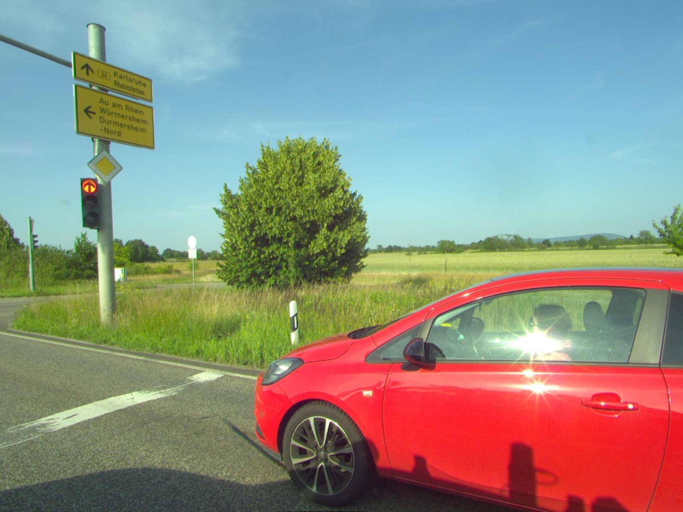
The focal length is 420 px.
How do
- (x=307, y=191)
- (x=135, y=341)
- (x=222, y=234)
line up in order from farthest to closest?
(x=222, y=234) > (x=307, y=191) > (x=135, y=341)

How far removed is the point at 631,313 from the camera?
2.77 meters

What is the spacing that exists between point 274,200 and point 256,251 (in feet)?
7.09

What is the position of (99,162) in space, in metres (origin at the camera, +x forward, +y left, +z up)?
(9.90, 5.86, 2.16)

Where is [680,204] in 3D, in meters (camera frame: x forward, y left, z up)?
(22.38, -17.37, 2.53)

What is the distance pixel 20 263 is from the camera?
88.0 feet

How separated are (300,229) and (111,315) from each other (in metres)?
8.65

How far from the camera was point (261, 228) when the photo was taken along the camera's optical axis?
17492 millimetres

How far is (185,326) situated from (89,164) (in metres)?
4.63

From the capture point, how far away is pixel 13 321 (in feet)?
36.3

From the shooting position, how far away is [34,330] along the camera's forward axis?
9.65 meters

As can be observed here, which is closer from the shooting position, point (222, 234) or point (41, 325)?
point (41, 325)

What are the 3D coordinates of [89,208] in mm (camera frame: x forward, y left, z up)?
(9680, 5987, 1090)

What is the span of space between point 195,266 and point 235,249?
53.3 meters

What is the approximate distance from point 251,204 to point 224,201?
4.52 ft

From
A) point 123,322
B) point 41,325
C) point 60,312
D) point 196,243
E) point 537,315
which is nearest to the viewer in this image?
point 537,315

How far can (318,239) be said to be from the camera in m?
17.4

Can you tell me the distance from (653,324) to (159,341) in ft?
25.2

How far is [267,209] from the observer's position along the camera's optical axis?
17619 mm

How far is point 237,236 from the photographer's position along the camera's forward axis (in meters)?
17.0

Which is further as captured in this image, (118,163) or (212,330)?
(118,163)

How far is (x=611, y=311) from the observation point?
2629 millimetres
